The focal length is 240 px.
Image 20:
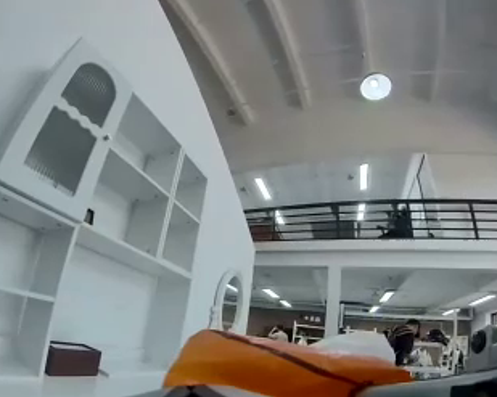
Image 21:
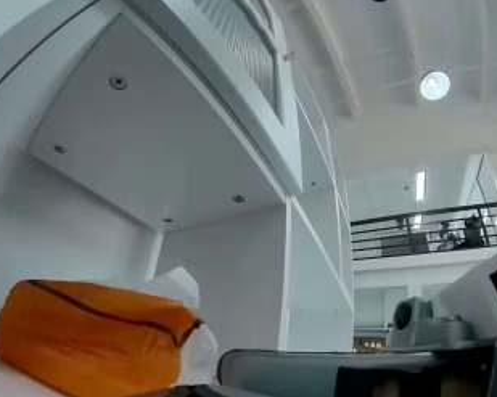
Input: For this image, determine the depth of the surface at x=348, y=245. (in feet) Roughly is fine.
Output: 3
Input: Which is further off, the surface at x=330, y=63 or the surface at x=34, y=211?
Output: surface at x=330, y=63
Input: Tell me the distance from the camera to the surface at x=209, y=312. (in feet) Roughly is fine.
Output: 1
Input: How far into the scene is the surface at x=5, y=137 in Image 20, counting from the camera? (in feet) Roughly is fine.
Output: 2
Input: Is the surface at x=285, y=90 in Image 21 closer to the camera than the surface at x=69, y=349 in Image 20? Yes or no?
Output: Yes
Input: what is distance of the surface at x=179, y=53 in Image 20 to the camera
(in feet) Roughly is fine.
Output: 6
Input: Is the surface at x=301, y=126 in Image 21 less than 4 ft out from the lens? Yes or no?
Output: Yes
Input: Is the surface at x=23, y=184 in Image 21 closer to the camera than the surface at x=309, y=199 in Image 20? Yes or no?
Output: Yes
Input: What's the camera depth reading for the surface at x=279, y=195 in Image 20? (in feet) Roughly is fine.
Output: 19
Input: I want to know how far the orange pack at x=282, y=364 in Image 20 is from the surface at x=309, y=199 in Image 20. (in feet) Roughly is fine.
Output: 19
